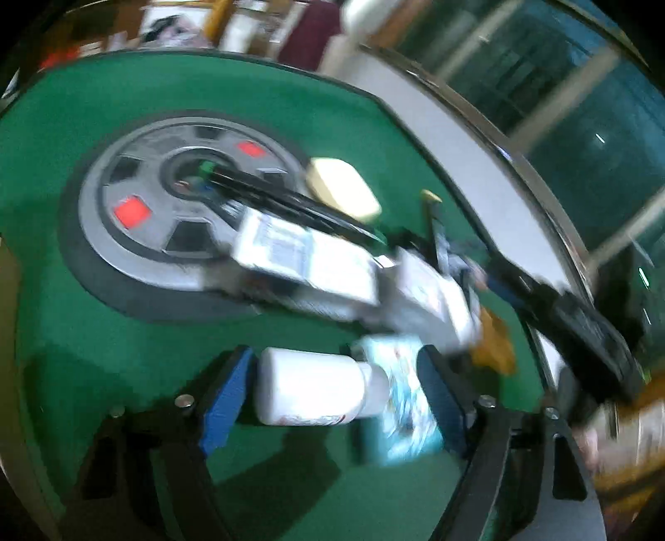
Does the camera see pixel (227, 253) from a shorter distance than pixel (506, 365)? Return a boolean.
Answer:
True
Distance of pixel (442, 269) from camera < 80 mm? Return a boolean.
Answer:
False
Which one is closer to the lens, pixel (232, 441) or pixel (201, 318), in this image?
Answer:
pixel (232, 441)
